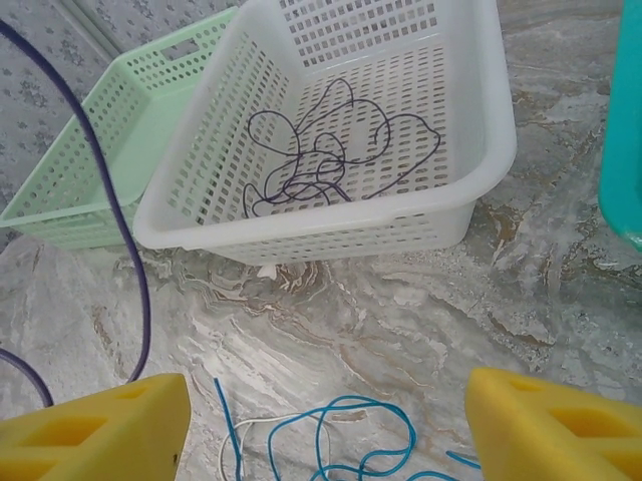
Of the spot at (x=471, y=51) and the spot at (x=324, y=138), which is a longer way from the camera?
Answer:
The spot at (x=324, y=138)
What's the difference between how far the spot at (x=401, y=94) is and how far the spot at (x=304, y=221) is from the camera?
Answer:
18.1 centimetres
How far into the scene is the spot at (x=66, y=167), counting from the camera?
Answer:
54.3 centimetres
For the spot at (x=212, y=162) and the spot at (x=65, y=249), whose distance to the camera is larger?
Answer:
The spot at (x=65, y=249)
